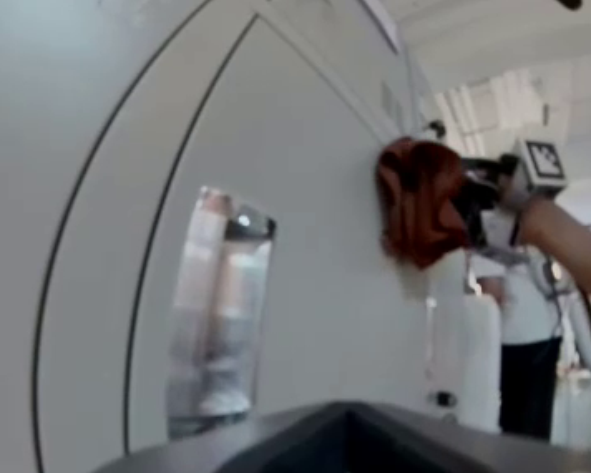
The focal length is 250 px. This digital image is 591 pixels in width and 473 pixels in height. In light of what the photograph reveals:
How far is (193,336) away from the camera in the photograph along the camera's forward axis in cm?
9.6

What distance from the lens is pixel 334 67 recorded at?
22.5 cm

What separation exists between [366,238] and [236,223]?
12.0 cm

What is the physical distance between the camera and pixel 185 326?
0.095 meters

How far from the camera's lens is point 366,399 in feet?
0.534

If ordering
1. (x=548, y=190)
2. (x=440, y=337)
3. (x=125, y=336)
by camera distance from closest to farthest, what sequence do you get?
1. (x=125, y=336)
2. (x=548, y=190)
3. (x=440, y=337)

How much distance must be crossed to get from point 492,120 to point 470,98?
2.713ft

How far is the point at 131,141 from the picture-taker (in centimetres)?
9.5

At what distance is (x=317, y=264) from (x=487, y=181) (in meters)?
0.232

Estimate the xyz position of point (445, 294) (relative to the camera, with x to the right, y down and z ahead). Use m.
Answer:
(0.252, 0.093, 0.364)

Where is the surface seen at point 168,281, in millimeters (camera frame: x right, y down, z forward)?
(-50, 16, 95)

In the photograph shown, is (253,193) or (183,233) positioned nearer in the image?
(183,233)

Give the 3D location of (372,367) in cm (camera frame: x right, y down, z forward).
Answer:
(6.0, 10.6, 17.7)

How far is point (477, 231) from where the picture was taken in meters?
0.255

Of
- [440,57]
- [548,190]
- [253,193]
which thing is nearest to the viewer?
[253,193]

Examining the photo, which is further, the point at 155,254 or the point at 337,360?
the point at 337,360

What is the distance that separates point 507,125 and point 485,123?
50.7 centimetres

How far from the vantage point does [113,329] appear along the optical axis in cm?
7.7

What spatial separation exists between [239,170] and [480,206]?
28.3cm

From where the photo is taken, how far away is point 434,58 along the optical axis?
123.9 centimetres

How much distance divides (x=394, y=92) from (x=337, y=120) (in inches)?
8.53

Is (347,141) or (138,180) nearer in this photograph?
(138,180)

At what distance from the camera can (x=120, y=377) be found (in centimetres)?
7.4
